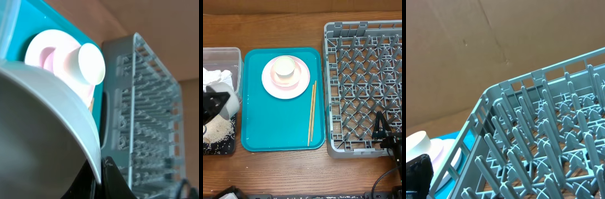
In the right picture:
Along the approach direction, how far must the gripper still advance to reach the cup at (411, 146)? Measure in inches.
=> 8.9 in
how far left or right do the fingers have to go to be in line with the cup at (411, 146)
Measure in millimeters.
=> left by 224 mm
